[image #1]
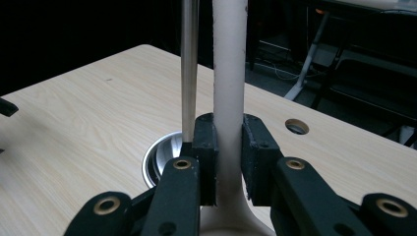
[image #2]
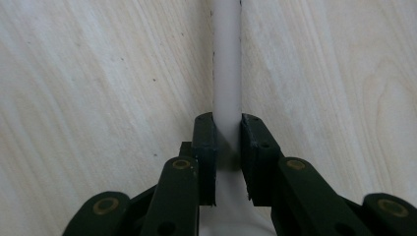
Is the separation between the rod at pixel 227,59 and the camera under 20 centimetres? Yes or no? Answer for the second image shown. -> yes
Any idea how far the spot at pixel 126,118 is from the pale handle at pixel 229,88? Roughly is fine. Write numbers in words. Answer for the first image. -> thirty-nine centimetres
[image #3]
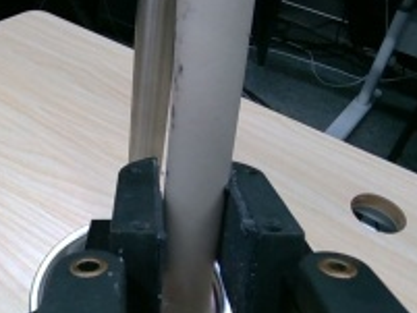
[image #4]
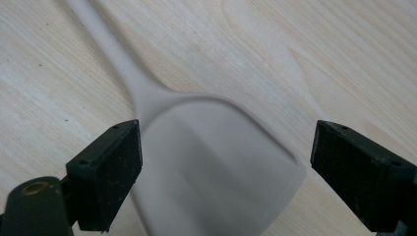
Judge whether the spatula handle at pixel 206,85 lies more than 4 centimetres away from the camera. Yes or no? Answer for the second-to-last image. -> yes
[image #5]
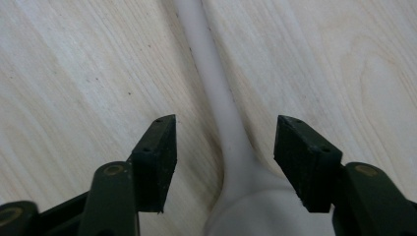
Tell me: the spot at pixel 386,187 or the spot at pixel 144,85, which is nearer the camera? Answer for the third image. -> the spot at pixel 144,85
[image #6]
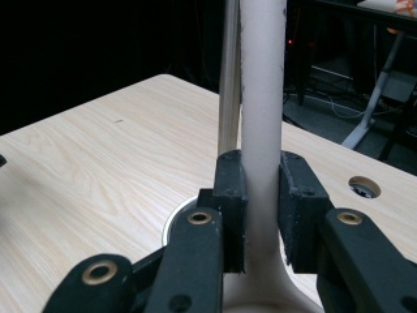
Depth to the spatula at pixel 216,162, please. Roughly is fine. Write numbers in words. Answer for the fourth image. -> fourteen centimetres
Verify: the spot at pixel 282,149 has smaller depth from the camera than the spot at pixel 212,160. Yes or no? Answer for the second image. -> no
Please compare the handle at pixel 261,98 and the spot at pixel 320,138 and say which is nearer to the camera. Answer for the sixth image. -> the handle at pixel 261,98
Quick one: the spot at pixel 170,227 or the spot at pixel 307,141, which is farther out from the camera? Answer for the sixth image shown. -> the spot at pixel 307,141
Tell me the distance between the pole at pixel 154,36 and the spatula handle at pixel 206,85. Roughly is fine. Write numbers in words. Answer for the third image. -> twelve centimetres
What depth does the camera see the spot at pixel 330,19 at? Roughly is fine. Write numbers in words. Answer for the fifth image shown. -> twelve centimetres
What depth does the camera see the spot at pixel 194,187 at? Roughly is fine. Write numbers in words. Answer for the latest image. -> forty-three centimetres
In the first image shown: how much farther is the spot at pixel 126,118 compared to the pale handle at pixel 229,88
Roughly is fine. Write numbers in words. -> thirty-five centimetres
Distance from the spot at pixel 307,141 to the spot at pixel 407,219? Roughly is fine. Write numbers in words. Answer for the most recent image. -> twenty-one centimetres
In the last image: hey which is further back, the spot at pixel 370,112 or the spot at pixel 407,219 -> the spot at pixel 370,112
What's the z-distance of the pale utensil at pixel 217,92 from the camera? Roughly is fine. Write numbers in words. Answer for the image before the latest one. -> twelve centimetres
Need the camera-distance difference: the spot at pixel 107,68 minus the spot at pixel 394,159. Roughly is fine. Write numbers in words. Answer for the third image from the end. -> eight centimetres
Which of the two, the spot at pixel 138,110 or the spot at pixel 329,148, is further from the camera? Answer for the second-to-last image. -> the spot at pixel 138,110
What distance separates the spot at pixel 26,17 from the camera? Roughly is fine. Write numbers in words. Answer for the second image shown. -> ten centimetres
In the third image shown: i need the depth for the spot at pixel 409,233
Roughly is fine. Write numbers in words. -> forty-three centimetres
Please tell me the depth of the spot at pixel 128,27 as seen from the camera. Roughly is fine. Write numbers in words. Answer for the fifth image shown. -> eleven centimetres
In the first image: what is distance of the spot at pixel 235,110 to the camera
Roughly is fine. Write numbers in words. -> nine centimetres
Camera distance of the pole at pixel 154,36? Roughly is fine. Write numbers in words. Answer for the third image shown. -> twenty centimetres
